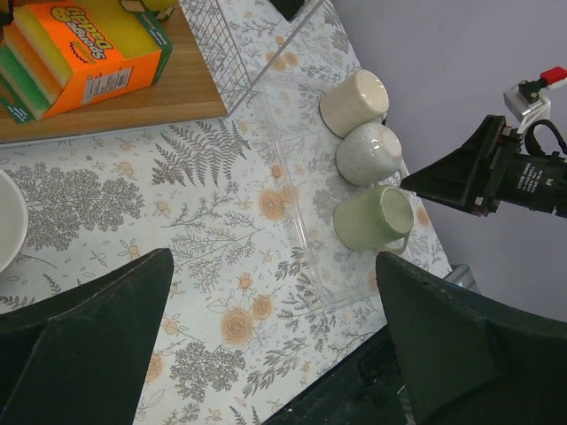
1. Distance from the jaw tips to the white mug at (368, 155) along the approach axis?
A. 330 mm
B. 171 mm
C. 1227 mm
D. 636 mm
A
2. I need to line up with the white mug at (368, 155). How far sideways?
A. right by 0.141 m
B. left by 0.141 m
A
